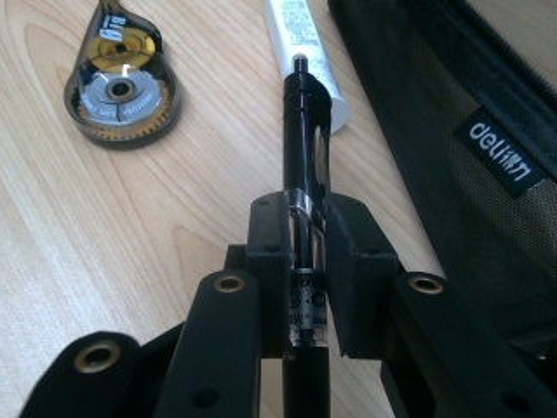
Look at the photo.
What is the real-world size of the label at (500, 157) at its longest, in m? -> About 0.023 m.
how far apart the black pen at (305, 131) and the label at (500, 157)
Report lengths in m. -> About 0.052 m.
